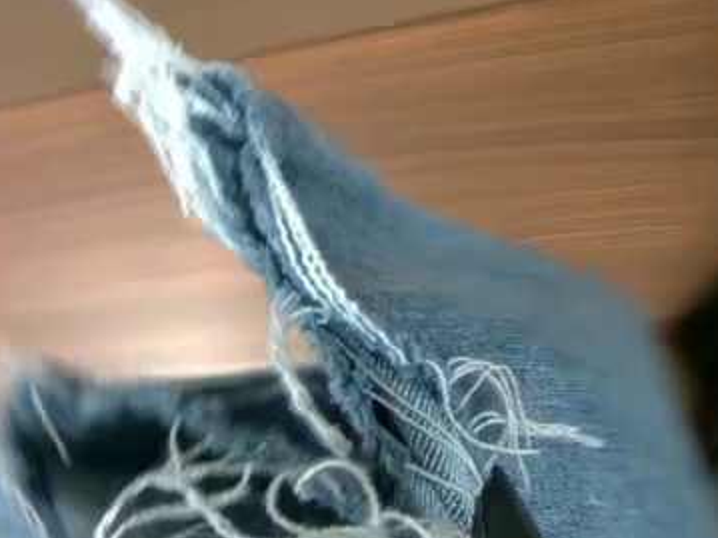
What is the depth value of point (499,157)? Give it in mm.
410 millimeters
Is it point (563,103) or point (39,91) that's closer to the camera?
Point (563,103)
Depth to point (65,163), please. Give it in mm.
548 millimeters
